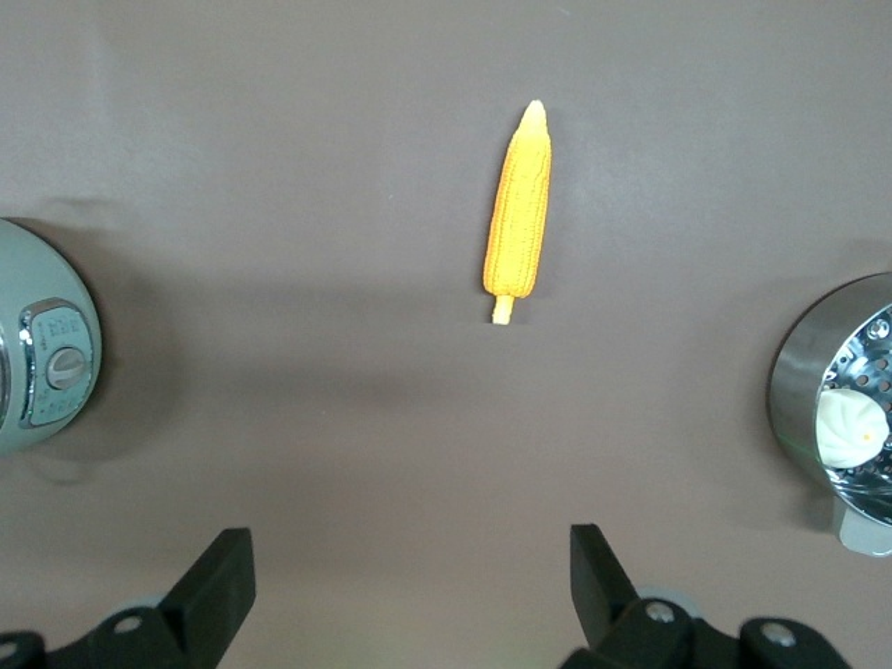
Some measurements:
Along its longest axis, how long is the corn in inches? Based on the photo, the length of the corn is estimated at 8.3 inches.
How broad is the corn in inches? The real width of the corn is roughly 1.9 inches.
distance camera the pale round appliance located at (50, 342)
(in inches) Relative to the camera, the pale round appliance located at (50, 342) sits at a depth of 19.4 inches.
